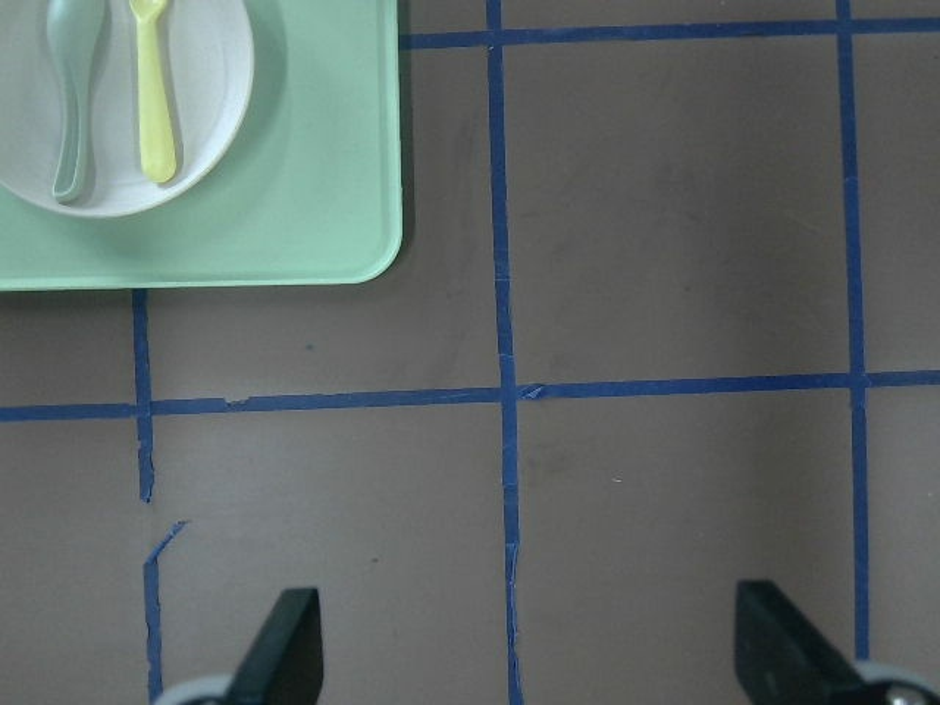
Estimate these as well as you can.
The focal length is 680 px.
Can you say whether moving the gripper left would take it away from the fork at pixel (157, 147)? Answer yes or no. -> No
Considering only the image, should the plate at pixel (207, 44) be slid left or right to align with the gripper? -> Right
